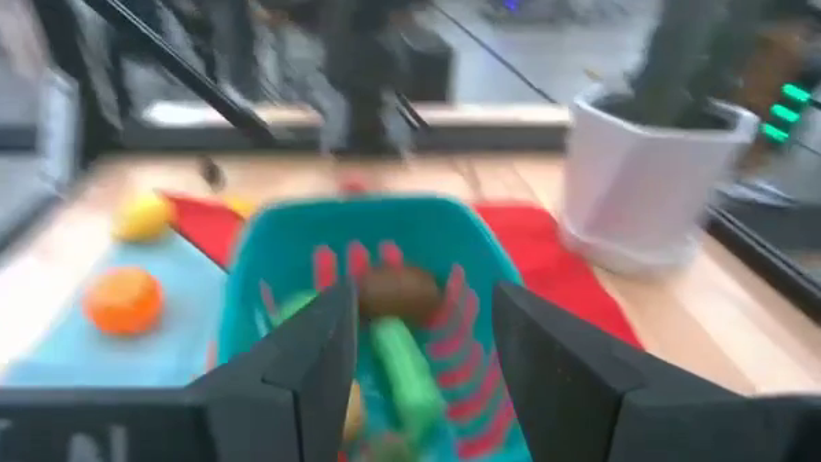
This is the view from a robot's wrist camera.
Operator: lateral offset of the basket seen at (313, 242) from the gripper fingers in centimetres?
Robot: Estimate: 6.4 cm to the left.
Operator: lateral offset of the lemon seen at (144, 215) from the gripper fingers in centimetres?
Robot: Estimate: 23.8 cm to the left.
Operator: What's the approach distance from the fingertips to the lemon seen at (144, 215) in centimetres?
Robot: About 30.8 cm.
